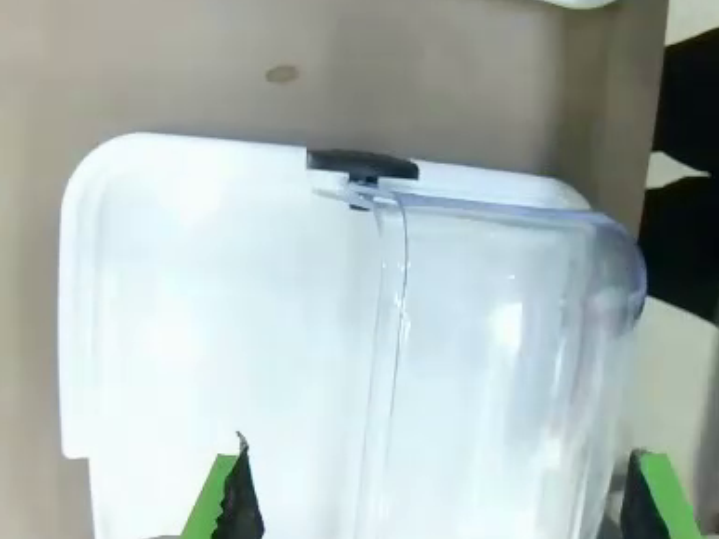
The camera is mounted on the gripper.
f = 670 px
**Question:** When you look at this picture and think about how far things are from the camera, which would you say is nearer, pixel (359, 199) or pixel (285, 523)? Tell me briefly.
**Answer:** It's pixel (359, 199).

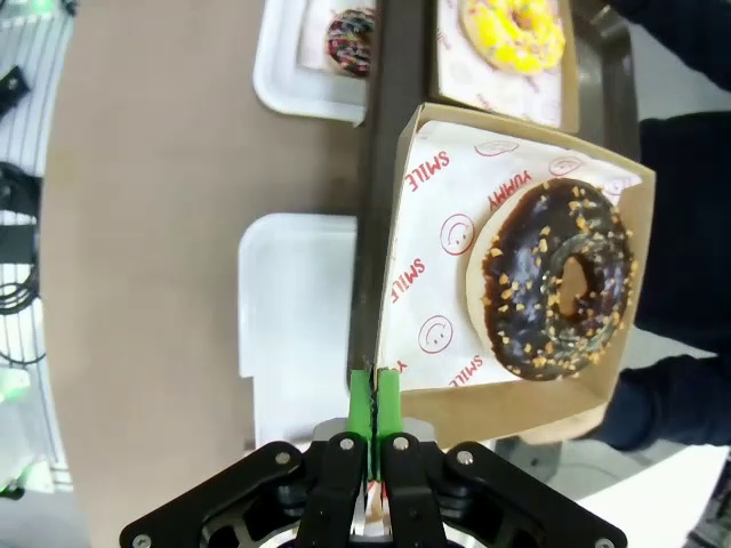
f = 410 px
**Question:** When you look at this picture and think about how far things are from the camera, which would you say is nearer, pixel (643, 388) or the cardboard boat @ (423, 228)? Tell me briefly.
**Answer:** It's the cardboard boat @ (423, 228).

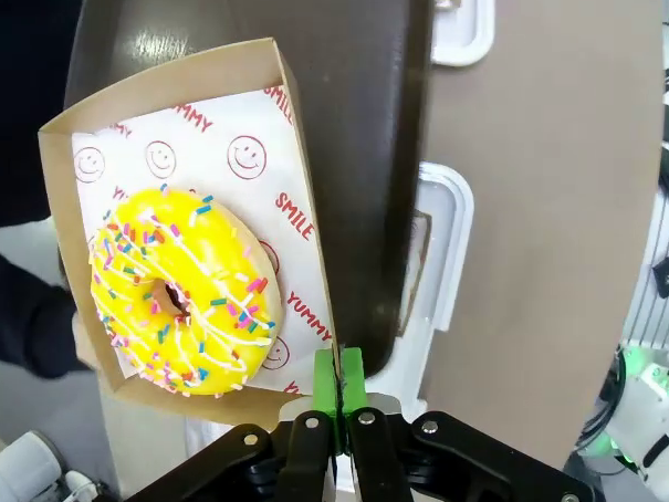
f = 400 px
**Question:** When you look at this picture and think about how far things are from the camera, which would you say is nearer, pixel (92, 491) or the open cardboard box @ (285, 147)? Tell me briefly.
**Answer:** It's the open cardboard box @ (285, 147).

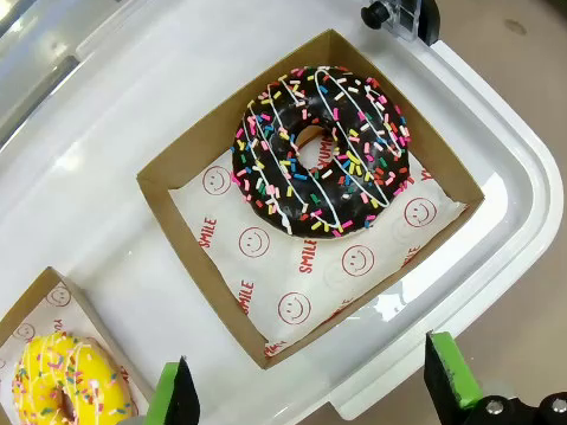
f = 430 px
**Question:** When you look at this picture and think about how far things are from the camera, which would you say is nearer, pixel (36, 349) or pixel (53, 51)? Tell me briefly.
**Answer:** It's pixel (36, 349).

